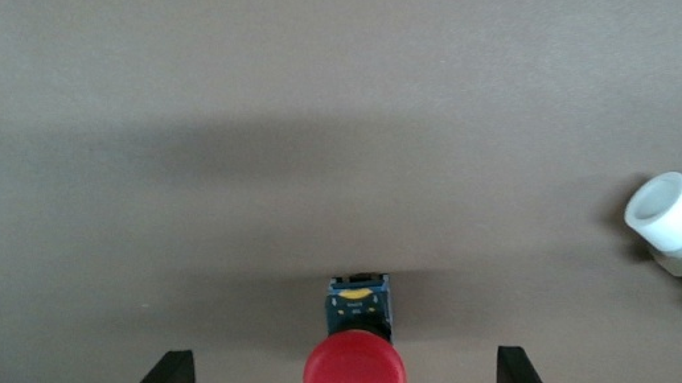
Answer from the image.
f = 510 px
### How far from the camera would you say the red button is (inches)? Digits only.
7.6

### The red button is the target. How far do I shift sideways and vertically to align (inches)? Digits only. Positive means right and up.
[+0.0, -0.7]

